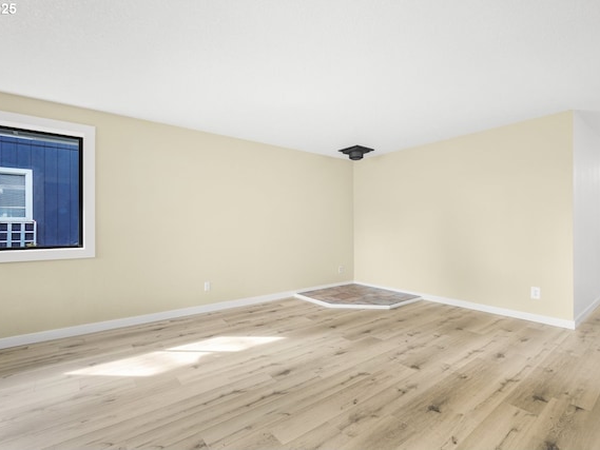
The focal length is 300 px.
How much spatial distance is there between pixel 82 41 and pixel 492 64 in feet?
10.1

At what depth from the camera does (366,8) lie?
1804 mm

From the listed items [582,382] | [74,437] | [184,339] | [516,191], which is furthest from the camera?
[516,191]

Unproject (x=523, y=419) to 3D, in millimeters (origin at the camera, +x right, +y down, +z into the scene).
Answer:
(1338, 1168, 1784)

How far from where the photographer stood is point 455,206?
4.41 metres

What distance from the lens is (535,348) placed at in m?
2.82

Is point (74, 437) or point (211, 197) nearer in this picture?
point (74, 437)

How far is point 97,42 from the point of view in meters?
2.17

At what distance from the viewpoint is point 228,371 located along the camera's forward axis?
2.46m

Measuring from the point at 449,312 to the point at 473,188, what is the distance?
1755mm

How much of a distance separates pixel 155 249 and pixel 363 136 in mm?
3189

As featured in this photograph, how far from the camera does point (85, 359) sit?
2689 mm

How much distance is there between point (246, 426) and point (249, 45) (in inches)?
98.5

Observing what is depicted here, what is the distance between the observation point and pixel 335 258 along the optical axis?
566 cm

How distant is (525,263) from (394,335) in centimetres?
197

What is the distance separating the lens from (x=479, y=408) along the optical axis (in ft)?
6.26

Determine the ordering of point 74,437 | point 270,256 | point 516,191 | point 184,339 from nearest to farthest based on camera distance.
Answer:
point 74,437 → point 184,339 → point 516,191 → point 270,256

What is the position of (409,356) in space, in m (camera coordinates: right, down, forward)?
(0.98, 1.18, 2.69)

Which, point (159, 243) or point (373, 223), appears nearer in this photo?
point (159, 243)

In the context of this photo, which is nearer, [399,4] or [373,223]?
[399,4]

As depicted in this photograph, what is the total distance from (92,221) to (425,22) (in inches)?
143

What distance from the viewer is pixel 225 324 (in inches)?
143

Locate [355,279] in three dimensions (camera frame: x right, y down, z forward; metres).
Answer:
(1.10, 1.07, 5.91)
